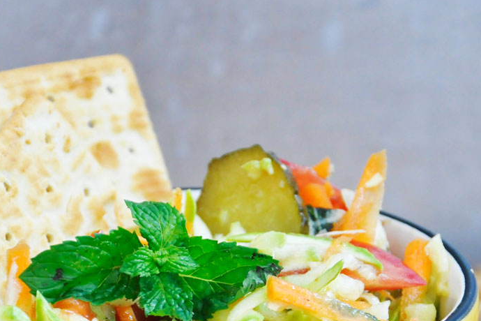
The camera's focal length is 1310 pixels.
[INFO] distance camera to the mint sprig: 31.1 cm.
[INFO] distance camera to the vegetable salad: 31.2 cm.
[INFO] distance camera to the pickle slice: 37.0 cm.
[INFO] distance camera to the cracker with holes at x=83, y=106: 38.7 cm.
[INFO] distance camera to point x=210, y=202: 37.7 cm.
